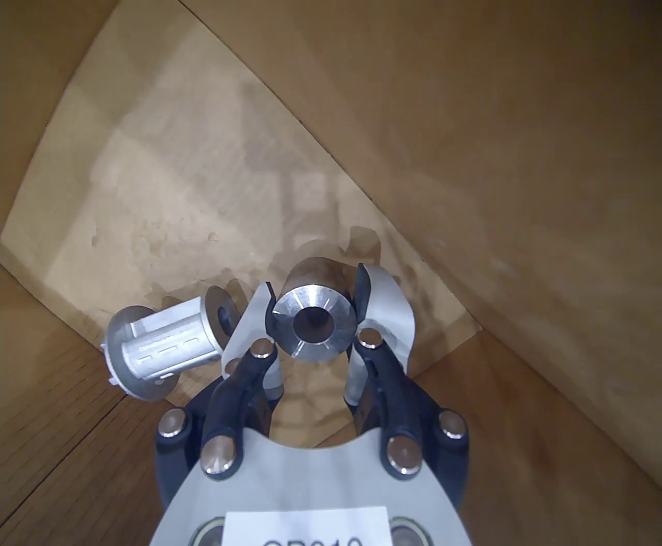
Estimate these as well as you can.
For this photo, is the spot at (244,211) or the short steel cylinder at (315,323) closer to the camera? The short steel cylinder at (315,323).
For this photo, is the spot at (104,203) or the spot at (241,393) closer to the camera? The spot at (241,393).
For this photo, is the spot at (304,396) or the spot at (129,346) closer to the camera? The spot at (129,346).
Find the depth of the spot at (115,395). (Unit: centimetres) Around 17.1 centimeters.
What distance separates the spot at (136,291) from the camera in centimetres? Around 16.5 centimeters.
